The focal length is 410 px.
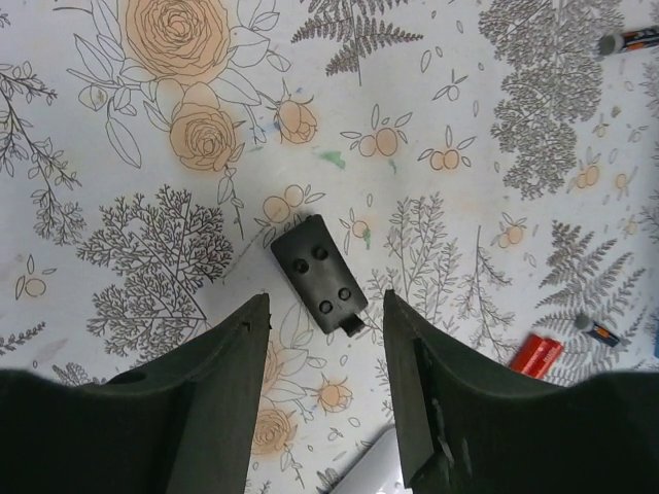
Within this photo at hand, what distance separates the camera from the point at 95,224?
0.16 m

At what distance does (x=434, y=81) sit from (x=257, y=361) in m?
0.15

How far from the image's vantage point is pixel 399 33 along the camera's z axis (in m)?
0.18

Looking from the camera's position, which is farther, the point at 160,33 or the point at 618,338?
the point at 618,338

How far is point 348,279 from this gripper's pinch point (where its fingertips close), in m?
0.04

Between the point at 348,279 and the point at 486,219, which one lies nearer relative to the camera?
the point at 348,279

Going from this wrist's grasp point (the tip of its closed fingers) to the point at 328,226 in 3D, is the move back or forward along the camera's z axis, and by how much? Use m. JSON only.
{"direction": "forward", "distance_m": 0.042}

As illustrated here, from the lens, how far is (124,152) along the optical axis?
15.8 centimetres

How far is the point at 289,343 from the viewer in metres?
0.20

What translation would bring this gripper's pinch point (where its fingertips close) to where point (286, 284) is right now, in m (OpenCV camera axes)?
(-0.019, -0.004, 0.042)

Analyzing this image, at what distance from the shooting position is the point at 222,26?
158 millimetres

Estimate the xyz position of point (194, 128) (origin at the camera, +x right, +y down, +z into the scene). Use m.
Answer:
(-0.055, -0.050, 0.164)

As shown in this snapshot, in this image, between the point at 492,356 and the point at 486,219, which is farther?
the point at 492,356

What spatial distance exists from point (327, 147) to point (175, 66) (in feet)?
0.23

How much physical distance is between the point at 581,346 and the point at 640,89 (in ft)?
0.52

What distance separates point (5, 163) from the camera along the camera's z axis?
0.15m

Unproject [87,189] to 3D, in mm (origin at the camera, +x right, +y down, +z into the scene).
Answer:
(-95, -24, 157)

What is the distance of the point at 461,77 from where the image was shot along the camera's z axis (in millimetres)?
194

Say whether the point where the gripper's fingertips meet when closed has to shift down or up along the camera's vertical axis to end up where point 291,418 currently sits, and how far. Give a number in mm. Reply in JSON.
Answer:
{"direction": "down", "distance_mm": 67}

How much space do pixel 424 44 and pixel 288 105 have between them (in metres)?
0.07

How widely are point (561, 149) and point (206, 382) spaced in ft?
0.74

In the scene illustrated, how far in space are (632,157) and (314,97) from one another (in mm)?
197

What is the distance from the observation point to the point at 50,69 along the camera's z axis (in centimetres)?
14.5

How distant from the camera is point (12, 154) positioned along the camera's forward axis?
0.15m

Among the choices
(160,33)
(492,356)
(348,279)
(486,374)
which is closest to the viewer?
(486,374)

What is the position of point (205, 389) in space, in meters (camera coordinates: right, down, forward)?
(-0.023, 0.025, 0.073)

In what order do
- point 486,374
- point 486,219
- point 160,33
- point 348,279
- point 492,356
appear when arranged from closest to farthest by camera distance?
point 486,374 → point 160,33 → point 348,279 → point 486,219 → point 492,356
